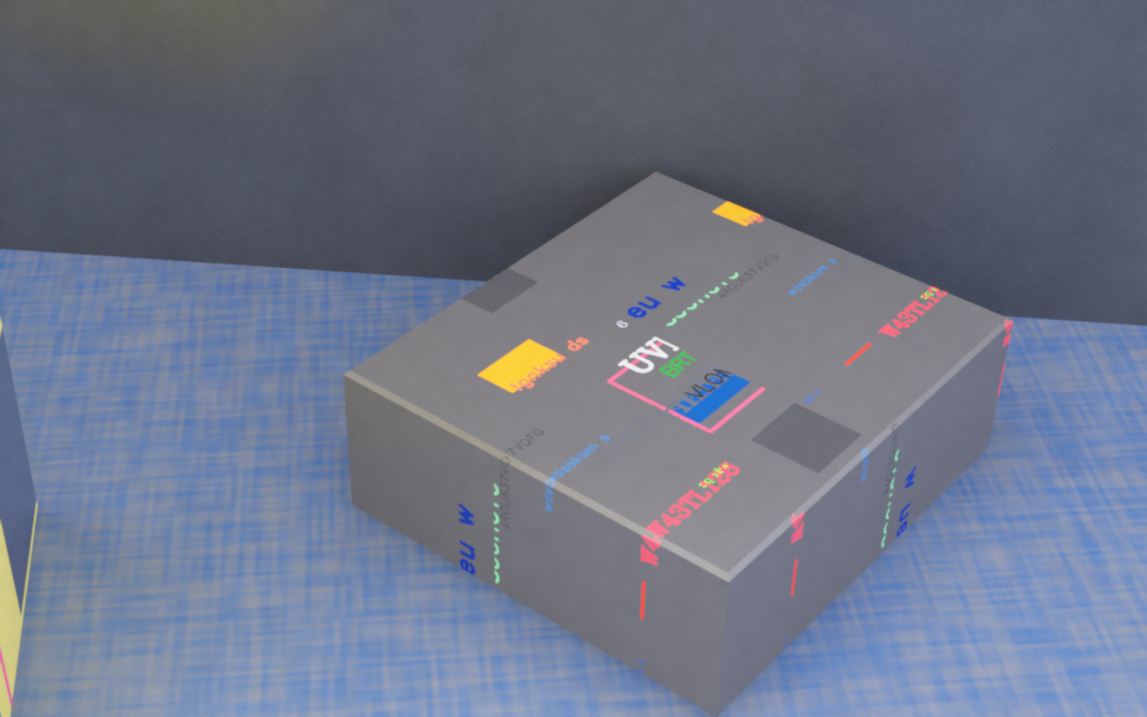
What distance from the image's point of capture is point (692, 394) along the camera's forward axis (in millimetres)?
305

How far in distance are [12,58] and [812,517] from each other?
183 mm

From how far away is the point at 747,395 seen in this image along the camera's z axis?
305 mm

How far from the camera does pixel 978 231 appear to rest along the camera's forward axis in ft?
1.20

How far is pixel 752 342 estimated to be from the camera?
0.32 meters

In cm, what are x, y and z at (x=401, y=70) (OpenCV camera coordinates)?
(-3.3, -5.5, 35.7)

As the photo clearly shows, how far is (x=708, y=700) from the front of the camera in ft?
0.94

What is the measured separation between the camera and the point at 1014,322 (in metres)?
0.38

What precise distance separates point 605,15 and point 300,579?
0.12 meters

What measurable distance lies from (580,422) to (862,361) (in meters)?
0.05

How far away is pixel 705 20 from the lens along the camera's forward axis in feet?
1.13

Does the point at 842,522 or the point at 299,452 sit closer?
the point at 842,522

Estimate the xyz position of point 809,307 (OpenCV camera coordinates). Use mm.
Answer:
(41, -9, 326)

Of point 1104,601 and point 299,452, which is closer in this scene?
point 1104,601

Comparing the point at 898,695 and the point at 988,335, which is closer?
the point at 898,695

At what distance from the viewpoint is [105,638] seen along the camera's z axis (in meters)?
0.30

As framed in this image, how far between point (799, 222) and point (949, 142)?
3.3cm
